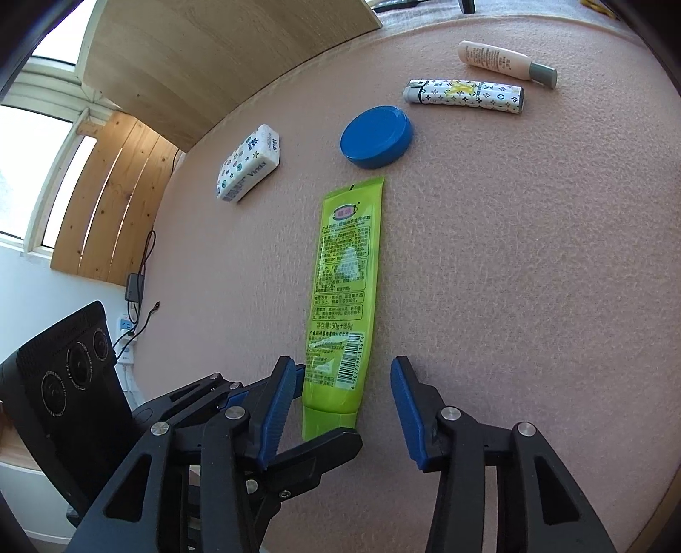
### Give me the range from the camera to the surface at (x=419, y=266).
13 cm

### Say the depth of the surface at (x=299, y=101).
23 cm

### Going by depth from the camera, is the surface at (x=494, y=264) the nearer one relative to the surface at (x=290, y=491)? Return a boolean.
false

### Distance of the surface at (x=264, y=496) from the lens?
8 cm

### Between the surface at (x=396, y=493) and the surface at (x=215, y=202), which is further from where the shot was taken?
the surface at (x=215, y=202)

